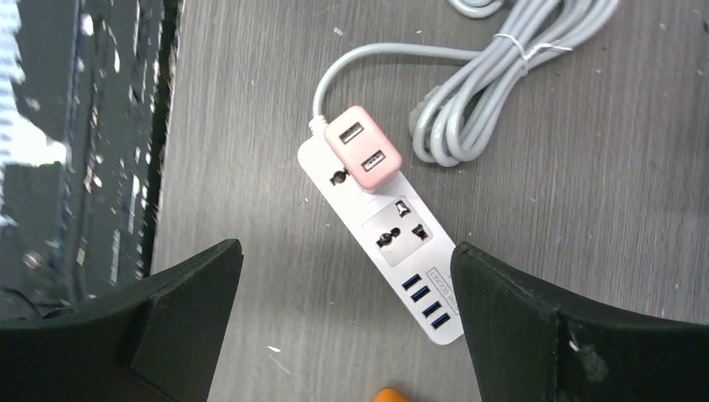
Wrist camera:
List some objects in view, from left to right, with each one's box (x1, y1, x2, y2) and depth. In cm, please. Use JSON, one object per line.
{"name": "white power strip", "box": [298, 135, 463, 345], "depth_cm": 23.1}
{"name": "coiled gray cable", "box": [311, 0, 620, 167], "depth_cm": 20.6}
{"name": "pink USB charger", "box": [324, 106, 402, 190], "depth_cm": 18.2}

